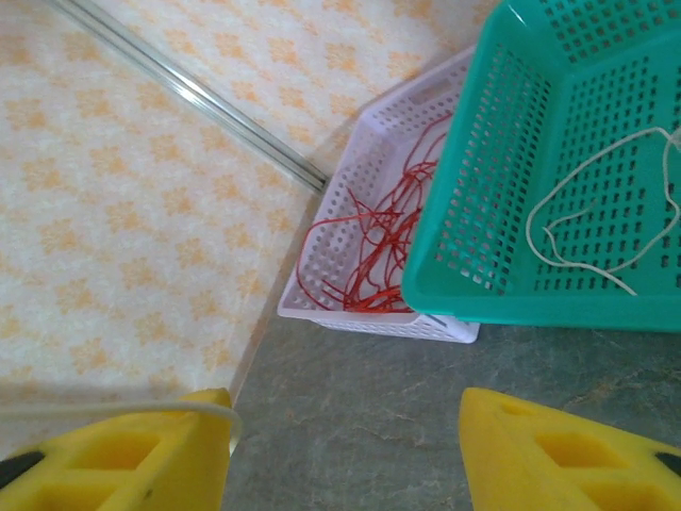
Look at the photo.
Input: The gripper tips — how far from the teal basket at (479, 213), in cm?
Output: 30.0 centimeters
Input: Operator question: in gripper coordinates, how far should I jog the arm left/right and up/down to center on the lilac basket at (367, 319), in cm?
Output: 2.0 centimeters to the right and 14.6 centimeters down
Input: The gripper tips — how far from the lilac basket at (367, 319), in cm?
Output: 28.3 centimeters
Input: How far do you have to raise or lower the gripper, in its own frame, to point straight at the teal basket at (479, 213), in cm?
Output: 5.5 centimeters down
